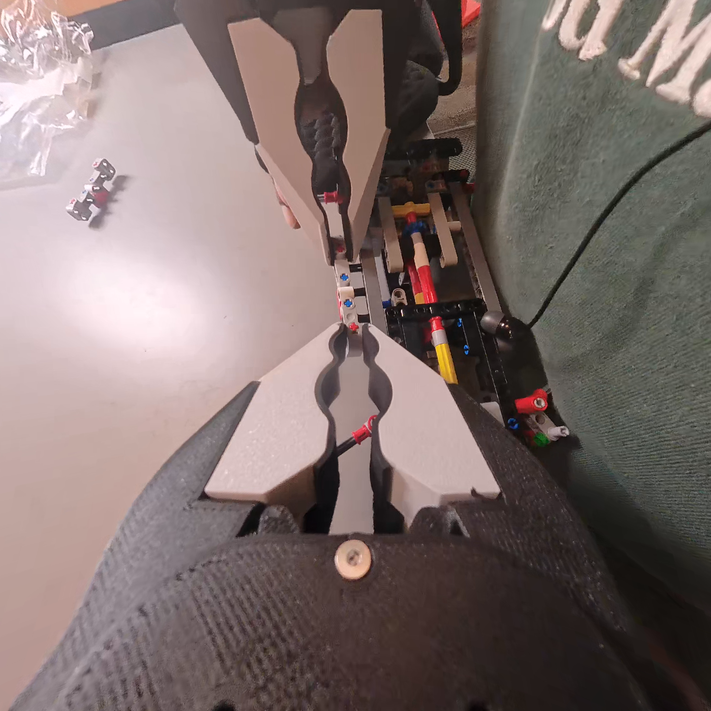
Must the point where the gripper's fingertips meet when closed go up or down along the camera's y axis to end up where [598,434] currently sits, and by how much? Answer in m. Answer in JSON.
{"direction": "down", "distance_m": 0.046}

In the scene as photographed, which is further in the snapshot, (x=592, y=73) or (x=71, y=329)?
(x=71, y=329)

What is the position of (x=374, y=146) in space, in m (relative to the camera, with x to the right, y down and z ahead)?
(0.009, -0.100, 0.143)

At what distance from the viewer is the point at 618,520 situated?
0.407 feet

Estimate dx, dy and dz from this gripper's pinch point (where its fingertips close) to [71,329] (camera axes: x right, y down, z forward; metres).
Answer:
(-0.244, -0.008, 0.103)

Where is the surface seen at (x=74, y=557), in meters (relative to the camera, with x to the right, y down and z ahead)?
(-0.177, 0.127, 0.188)

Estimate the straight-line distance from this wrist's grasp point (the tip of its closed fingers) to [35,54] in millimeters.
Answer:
584

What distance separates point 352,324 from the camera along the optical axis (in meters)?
0.154

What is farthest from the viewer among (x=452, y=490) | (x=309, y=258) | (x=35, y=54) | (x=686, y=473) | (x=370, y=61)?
(x=35, y=54)

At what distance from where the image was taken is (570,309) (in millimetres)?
116

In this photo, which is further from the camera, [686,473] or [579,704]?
[686,473]

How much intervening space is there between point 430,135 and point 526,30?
0.610 feet

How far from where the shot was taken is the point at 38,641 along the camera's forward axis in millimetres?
174

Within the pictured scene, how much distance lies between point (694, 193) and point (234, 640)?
0.426 ft

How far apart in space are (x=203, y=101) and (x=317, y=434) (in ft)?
1.508

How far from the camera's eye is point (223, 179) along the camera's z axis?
11.83 inches

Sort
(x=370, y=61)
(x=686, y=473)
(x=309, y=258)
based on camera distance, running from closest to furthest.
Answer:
1. (x=686, y=473)
2. (x=370, y=61)
3. (x=309, y=258)

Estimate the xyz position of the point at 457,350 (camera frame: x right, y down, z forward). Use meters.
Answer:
(0.058, -0.003, 0.168)

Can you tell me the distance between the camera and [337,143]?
0.870 ft

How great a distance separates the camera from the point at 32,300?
274 millimetres

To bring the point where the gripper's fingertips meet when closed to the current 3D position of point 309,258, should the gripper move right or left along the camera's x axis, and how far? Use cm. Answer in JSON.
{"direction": "left", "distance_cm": 3.9}

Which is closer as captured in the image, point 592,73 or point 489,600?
point 489,600

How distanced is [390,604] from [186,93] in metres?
0.527

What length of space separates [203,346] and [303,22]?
0.197 m

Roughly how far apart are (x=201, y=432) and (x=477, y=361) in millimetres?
136

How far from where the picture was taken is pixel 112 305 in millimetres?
260

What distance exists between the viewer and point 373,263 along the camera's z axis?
173 millimetres
